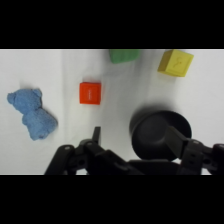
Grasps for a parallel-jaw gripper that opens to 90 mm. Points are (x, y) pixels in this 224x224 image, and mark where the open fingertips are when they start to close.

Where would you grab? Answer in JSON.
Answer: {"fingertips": [[78, 91], [105, 93]]}

